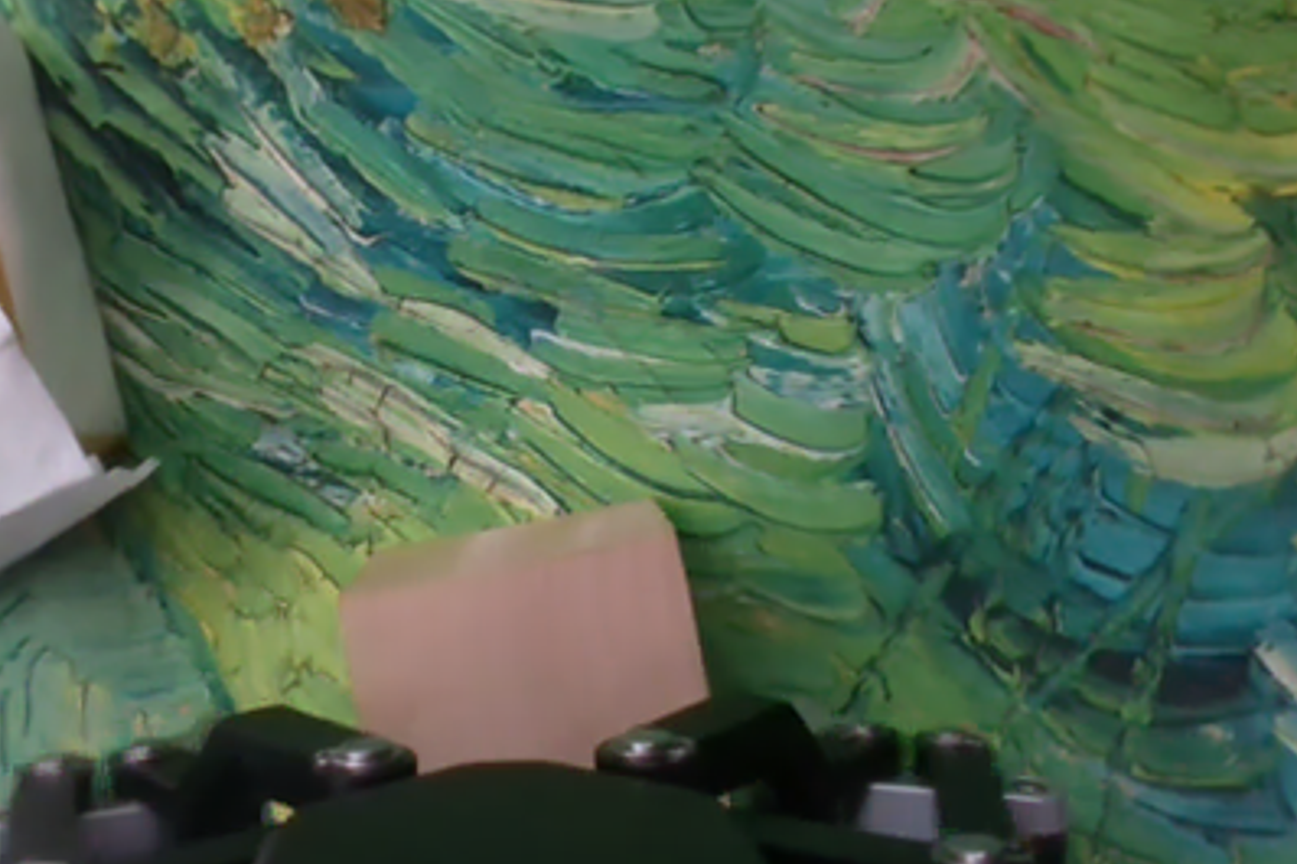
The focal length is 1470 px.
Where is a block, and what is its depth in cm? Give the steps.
Pixel: (516, 627)
Edges: (353, 681), (693, 618)
Size in the image = √((693 − 353)² + (681 − 618)²) = 346 px
True size ≈ 5.8 cm
Distance from the camera = focal length × true size ÷ size in the image = 1470 × 5.8 ÷ 346 = 24.6 cm
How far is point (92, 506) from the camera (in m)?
0.297
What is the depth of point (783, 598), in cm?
30.9
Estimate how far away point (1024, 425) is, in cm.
30.9
